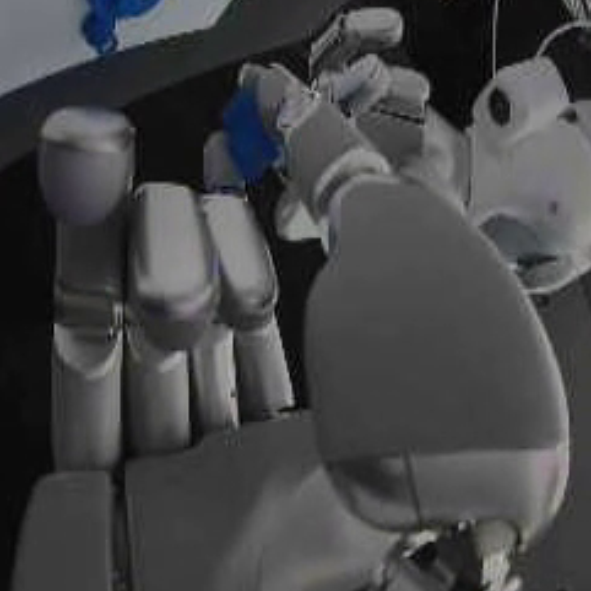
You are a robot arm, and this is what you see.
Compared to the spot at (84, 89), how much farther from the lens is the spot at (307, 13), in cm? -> 25.3
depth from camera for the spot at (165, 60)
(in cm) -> 30.0
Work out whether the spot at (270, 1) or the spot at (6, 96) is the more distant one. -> spot at (270, 1)
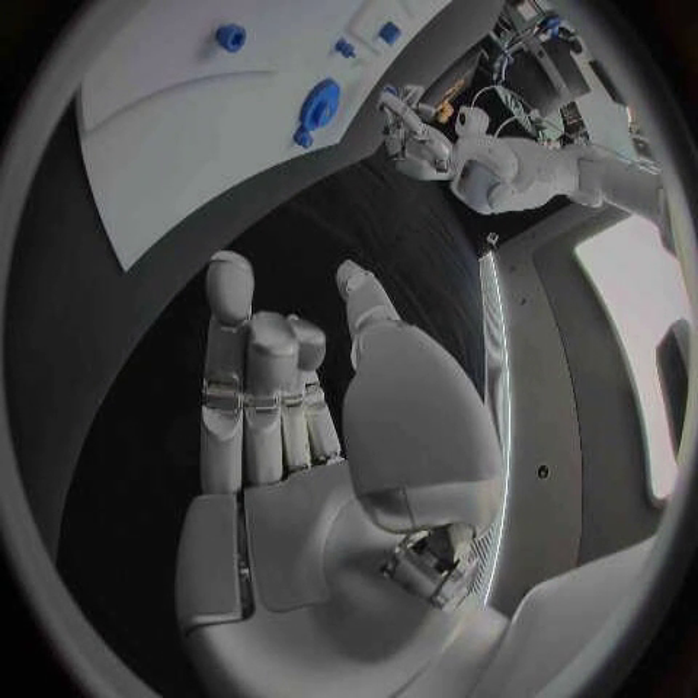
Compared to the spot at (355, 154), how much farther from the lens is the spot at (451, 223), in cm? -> 147.3
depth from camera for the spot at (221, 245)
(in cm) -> 25.2
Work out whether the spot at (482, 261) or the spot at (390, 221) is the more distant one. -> spot at (482, 261)
